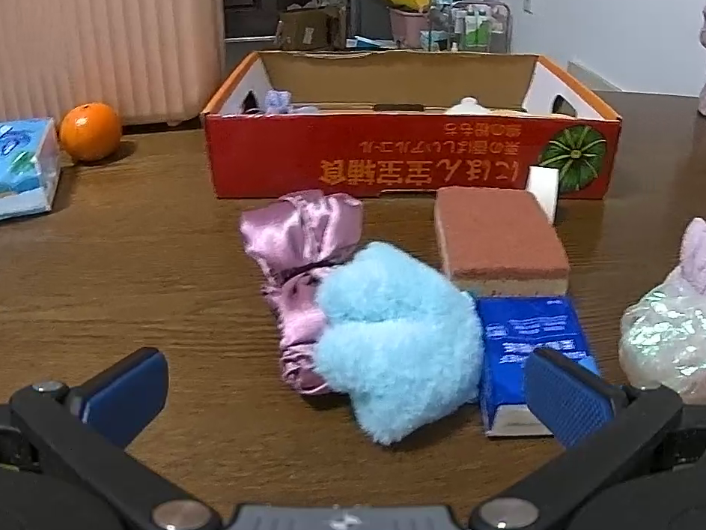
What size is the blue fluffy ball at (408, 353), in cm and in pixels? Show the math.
Actual size ≈ 8.2 cm
Edges: (339, 266), (455, 411)
Size in the image = √((455 − 339)² + (411 − 266)²) = 186 px
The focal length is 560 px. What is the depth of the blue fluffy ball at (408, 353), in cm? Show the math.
Depth = focal length × actual size / size in the image = 560 × 8.2 / 186 = 24.7 cm
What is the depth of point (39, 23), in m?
0.499
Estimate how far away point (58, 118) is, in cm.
55.1
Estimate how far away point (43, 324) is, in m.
0.299
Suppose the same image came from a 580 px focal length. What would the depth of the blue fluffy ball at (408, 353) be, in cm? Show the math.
Depth = focal length × actual size / size in the image = 580 × 8.2 / 186 = 25.6 cm
